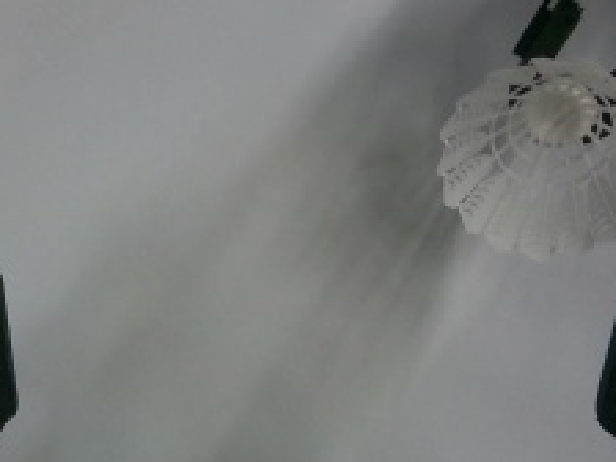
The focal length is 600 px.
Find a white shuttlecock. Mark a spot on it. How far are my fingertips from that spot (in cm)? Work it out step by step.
Where the fingertips would meet: at (301, 317), depth ≈ 11.4 cm
White shuttlecock: at (551, 163), depth ≈ 19.8 cm
Forward = object depth - fingertip depth = 19.8 - 11.4 = 8.4 cm
Right of the fingertips ≈ 9.1 cm
Down from the fingertips ≈ -4.6 cm
Total distance = √(forward² + right² + down²) = √(8.4² + 9.1² + (-4.6)²) = 13.2 cm
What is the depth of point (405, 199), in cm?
28.4
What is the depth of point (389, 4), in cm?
33.7
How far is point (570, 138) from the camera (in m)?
0.19
